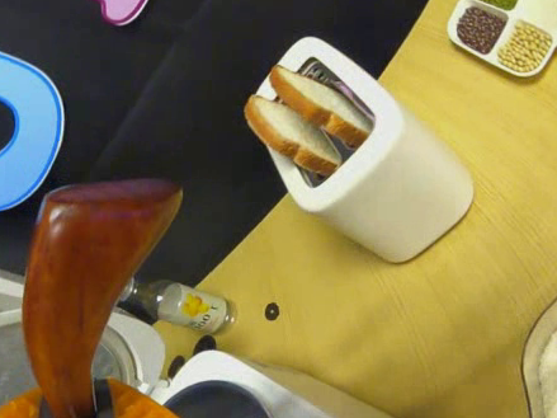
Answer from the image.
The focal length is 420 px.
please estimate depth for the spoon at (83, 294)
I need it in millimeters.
77 mm
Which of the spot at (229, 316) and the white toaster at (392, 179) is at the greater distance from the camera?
the spot at (229, 316)
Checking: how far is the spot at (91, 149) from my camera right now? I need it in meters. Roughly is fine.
0.55 m
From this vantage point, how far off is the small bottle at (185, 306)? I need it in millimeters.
553 mm
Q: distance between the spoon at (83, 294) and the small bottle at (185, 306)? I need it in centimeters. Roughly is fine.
50 cm
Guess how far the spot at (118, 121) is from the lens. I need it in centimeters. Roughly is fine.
55 cm
